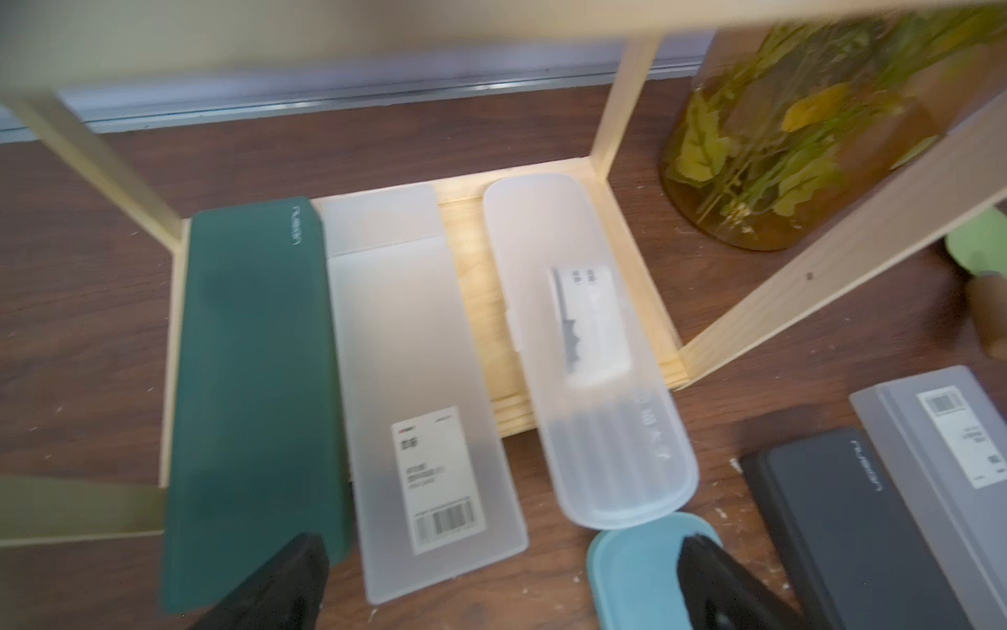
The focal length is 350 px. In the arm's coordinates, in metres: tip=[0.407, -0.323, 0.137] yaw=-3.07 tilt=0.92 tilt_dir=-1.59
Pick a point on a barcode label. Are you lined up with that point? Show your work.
Barcode label: at (446, 517)
Spot straight below the gripper: (485, 527)
Error right in the image ≈ -0.018 m
Error up in the image ≈ 0.004 m
Image right, in the arm's axes = (cos(yaw), sin(yaw)) = (cos(-3.07), sin(-3.07)) = (-0.997, -0.072)
Image up, in the arm's axes = (-sin(yaw), cos(yaw)) = (0.072, -0.997)
Move = error right × image right + error up × image up = -0.018 × (-0.997, -0.072) + 0.004 × (0.072, -0.997) = (0.018, -0.003) m
Target = tip + move = (0.407, -0.323) + (0.018, -0.003) = (0.425, -0.326) m
Distance to move = √(0.018² + (-0.003)²) = 0.018 m
Lined up (within 0.02 m)? 0.018 < 0.02, so yes
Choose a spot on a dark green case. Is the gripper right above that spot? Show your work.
Dark green case: at (260, 482)
Spot straight below the gripper: (485, 527)
Error right in the image ≈ -0.102 m
Error up in the image ≈ 0.017 m
Image right, in the arm's axes = (cos(yaw), sin(yaw)) = (cos(-3.07), sin(-3.07)) = (-0.997, -0.072)
Image up, in the arm's axes = (-sin(yaw), cos(yaw)) = (0.072, -0.997)
Move = error right × image right + error up × image up = -0.102 × (-0.997, -0.072) + 0.017 × (0.072, -0.997) = (0.103, -0.010) m
Target = tip + move = (0.407, -0.323) + (0.103, -0.010) = (0.510, -0.333) m
Distance to move = √(0.103² + (-0.010)²) = 0.103 m
Lined up (within 0.02 m)? 0.103 ≥ 0.02, so no
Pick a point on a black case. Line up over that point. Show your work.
Black case: at (868, 580)
Spot straight below the gripper: (485, 527)
Error right in the image ≈ 0.210 m
Error up in the image ≈ -0.026 m
Image right, in the arm's axes = (cos(yaw), sin(yaw)) = (cos(-3.07), sin(-3.07)) = (-0.997, -0.072)
Image up, in the arm's axes = (-sin(yaw), cos(yaw)) = (0.072, -0.997)
Move = error right × image right + error up × image up = 0.210 × (-0.997, -0.072) + (-0.026) × (0.072, -0.997) = (-0.211, 0.011) m
Target = tip + move = (0.407, -0.323) + (-0.211, 0.011) = (0.196, -0.312) m
Distance to move = √((-0.211)² + 0.011²) = 0.211 m
Lined up already (within 0.02 m)? 0.211 ≥ 0.02, so no
